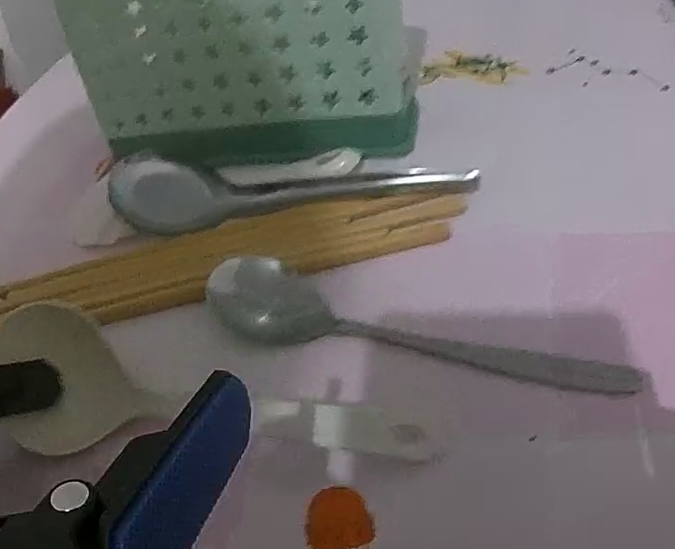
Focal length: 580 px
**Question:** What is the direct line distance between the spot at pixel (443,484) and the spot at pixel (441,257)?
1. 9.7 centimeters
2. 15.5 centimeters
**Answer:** 1

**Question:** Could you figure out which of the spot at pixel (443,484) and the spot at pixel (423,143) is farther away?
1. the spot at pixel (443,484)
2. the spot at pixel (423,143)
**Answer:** 2

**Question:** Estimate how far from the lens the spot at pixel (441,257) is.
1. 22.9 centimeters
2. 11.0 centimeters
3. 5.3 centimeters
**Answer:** 1

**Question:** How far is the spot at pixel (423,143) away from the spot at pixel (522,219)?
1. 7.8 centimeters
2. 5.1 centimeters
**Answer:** 1

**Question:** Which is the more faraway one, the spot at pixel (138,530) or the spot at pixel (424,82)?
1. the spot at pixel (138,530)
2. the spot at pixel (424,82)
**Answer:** 2

